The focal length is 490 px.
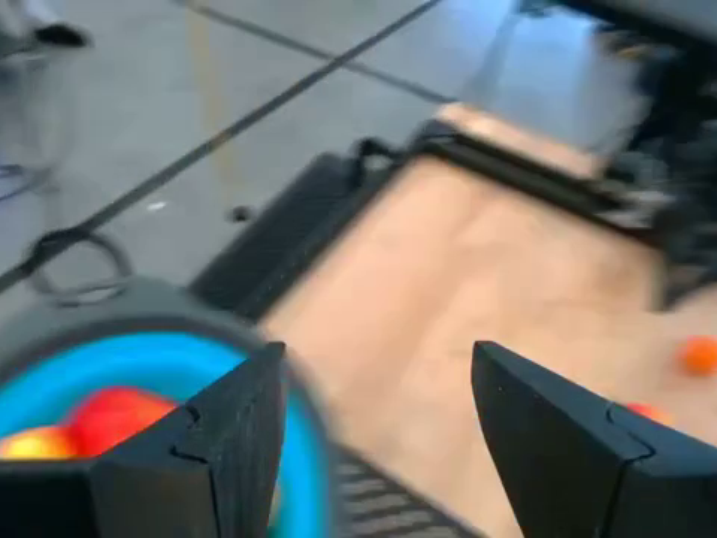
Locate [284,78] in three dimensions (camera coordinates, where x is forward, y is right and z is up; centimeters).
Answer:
(266.4, -41.2, 105.5)

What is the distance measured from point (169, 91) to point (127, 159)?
1.961 feet

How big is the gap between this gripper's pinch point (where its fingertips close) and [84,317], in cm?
20.8

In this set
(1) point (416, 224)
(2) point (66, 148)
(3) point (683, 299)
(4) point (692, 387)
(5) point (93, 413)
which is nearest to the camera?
(5) point (93, 413)

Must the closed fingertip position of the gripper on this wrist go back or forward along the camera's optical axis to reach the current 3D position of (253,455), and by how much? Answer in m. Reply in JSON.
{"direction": "back", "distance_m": 0.032}

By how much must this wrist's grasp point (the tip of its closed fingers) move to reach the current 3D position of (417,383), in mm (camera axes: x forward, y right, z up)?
(391, 56, -97)

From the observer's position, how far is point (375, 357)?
1.689 feet

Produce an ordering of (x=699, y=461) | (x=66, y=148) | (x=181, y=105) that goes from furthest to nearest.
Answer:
(x=181, y=105)
(x=66, y=148)
(x=699, y=461)

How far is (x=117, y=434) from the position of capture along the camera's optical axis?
0.768 ft

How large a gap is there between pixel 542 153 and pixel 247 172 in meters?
1.512

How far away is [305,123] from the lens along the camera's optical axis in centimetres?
238.4

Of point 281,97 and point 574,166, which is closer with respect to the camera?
point 574,166

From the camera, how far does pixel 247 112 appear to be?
7.844 ft

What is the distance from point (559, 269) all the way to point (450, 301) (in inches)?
6.51

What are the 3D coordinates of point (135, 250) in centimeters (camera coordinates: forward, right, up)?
(170.2, -80.8, 6.8)

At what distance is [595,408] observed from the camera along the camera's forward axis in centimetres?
7.4

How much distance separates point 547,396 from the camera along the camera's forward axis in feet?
0.256

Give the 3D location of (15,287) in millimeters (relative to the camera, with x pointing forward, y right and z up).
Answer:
(1518, -1128, -61)

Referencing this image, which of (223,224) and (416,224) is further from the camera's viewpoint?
(223,224)

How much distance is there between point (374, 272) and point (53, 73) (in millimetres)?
2659

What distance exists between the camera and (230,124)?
231.5 cm

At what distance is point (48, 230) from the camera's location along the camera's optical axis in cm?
170.4

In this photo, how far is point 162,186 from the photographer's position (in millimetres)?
1951

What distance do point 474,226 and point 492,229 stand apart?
25 mm

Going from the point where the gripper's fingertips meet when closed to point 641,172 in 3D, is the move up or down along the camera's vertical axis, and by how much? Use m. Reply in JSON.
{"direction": "up", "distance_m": 0.094}

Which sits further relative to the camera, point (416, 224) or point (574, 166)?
point (574, 166)

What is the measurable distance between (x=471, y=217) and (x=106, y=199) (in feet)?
5.453
